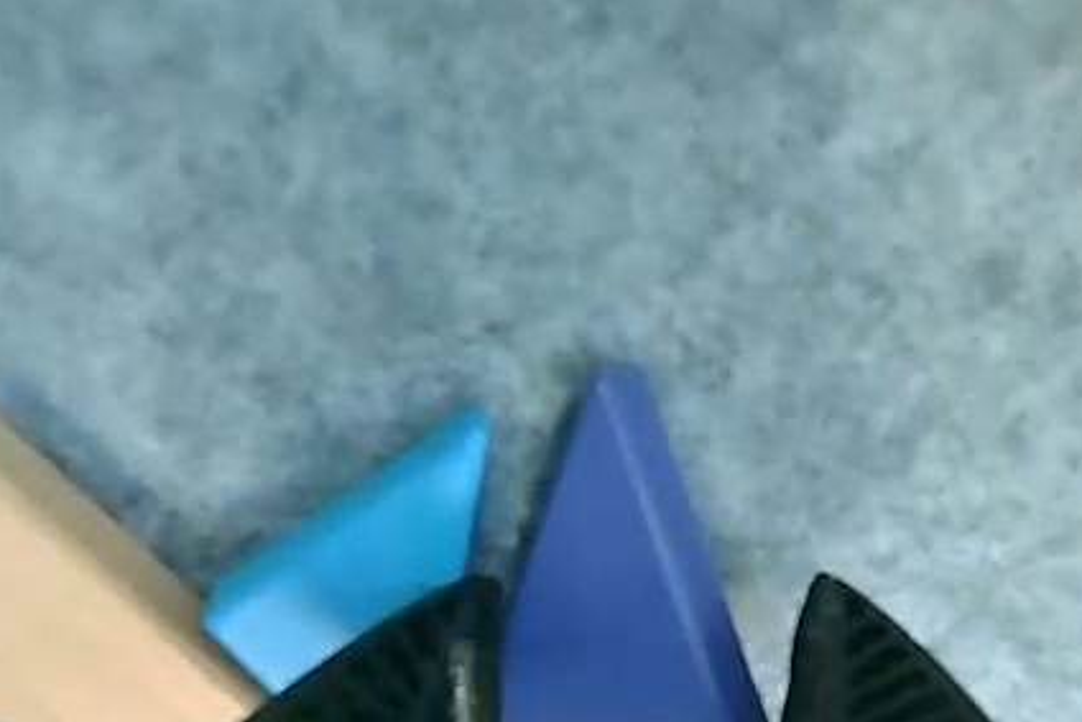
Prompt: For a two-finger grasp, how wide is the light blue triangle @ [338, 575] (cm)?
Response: It measures about 1.3 centimetres.

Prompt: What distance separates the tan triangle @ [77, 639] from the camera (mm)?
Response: Approximately 114 millimetres.

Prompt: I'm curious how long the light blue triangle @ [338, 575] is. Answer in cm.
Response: Looks like 3.0 centimetres.

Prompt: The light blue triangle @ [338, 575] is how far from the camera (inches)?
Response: Depth: 4.5 inches.

